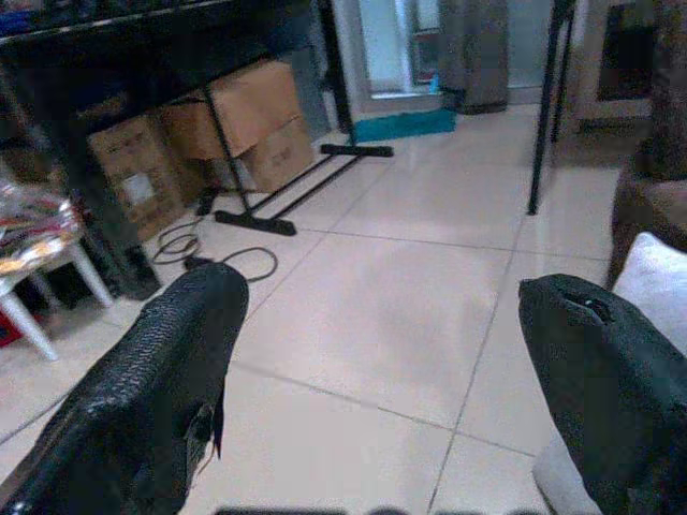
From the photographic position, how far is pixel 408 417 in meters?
0.814

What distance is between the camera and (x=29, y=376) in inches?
42.58

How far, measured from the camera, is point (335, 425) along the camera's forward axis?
0.829 meters

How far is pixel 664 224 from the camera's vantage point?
0.572m

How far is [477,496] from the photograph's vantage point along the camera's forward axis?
2.236 feet

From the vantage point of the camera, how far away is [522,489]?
2.218 feet

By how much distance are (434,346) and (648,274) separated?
49.3 cm

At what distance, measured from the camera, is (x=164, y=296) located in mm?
78

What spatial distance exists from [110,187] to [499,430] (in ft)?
3.569

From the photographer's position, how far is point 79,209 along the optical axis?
43.84 inches

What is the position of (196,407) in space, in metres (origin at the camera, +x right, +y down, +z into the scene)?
(-0.025, 0.024, 0.071)

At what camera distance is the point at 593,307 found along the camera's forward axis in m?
0.076

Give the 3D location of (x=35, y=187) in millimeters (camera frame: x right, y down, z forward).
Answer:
(-749, -169, 1038)

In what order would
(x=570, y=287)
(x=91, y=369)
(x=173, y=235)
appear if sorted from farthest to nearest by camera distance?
(x=173, y=235) > (x=570, y=287) > (x=91, y=369)

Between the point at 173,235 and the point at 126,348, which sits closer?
the point at 126,348

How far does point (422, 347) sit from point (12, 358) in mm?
1072

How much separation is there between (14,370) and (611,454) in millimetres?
1395

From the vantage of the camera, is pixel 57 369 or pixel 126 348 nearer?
pixel 126 348

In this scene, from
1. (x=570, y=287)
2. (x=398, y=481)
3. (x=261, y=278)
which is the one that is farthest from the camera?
(x=261, y=278)

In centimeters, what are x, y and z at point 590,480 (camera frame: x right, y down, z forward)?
(4.2, 3.9, 7.6)

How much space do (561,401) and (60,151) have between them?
1.225m

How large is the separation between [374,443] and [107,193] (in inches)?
36.09
